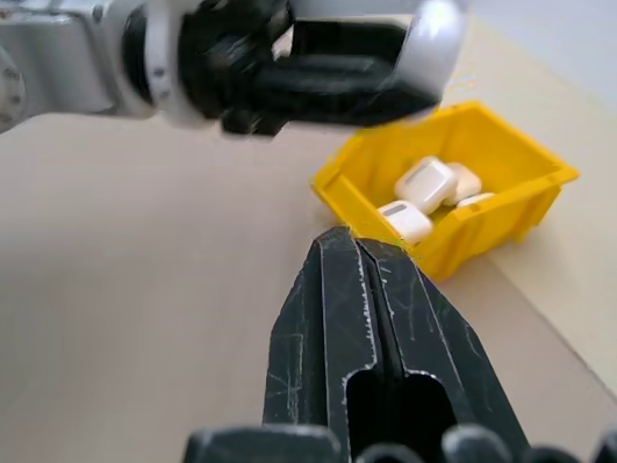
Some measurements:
> how far away is the spot at pixel column 189, row 65 from the camera in this shot
(1) 13.6 cm (2) 19.9 cm
(2)
> distance from camera to the spot at pixel column 210, row 53?
(1) 13.2 cm (2) 9.0 cm (3) 28.5 cm (4) 19.4 cm
(4)
> distance from camera to the spot at pixel column 368, row 35?
(1) 22.0 cm (2) 4.7 cm (3) 47.5 cm (4) 10.2 cm
(1)
> Can you tell how far the spot at pixel column 501, row 161 is from the camera?
(1) 24.0 cm (2) 14.1 cm (3) 40.8 cm (4) 8.3 cm
(3)
> Is the spot at pixel column 368, row 295 set back farther from the camera than the spot at pixel column 439, row 187?
(1) Yes (2) No
(2)
